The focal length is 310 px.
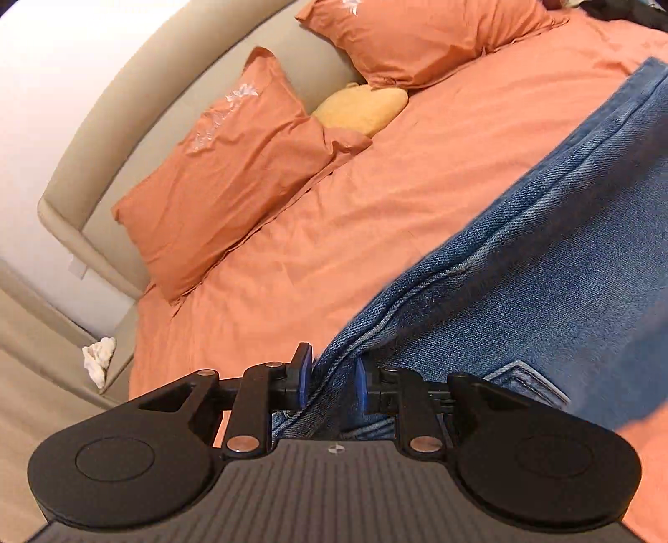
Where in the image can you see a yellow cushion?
[363,111]

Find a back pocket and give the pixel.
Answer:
[526, 382]

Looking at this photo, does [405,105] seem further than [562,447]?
Yes

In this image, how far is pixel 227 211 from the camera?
67.9cm

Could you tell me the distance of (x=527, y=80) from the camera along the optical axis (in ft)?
1.446

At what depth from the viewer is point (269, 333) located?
19.22 inches

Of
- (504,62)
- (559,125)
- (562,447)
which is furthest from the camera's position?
(504,62)

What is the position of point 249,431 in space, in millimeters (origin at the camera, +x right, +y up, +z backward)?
(-20, -36, -66)

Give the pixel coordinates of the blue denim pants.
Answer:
[542, 267]

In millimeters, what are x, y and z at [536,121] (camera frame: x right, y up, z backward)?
(326, 254, -383)

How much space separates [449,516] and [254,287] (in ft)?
1.894

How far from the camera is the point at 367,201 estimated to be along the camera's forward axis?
521 millimetres

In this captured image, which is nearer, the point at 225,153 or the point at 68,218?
the point at 225,153

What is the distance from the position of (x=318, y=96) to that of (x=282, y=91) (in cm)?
15.0

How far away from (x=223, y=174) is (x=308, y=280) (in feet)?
1.162

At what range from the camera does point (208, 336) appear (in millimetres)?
592

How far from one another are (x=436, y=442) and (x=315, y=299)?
1.344 ft

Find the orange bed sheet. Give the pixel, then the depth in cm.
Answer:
[334,233], 53.1 cm

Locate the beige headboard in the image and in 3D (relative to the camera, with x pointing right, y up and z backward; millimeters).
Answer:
[138, 121], at (-595, 477, -726)

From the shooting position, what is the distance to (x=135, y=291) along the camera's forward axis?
99.9 cm

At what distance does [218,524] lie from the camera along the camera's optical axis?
3.8 cm

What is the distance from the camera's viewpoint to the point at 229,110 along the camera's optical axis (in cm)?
63.5
